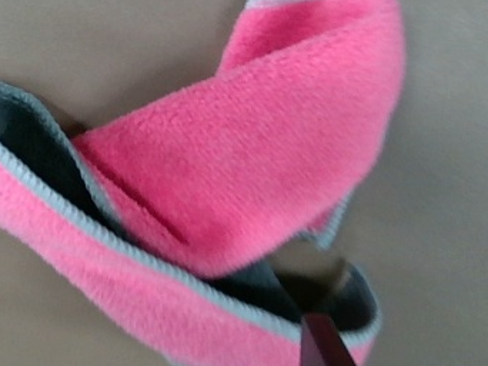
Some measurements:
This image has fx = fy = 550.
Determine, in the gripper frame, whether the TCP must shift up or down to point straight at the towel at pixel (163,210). Go up.
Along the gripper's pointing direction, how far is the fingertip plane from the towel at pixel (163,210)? 3.1 cm along the approach axis.
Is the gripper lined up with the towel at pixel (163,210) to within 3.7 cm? Yes.
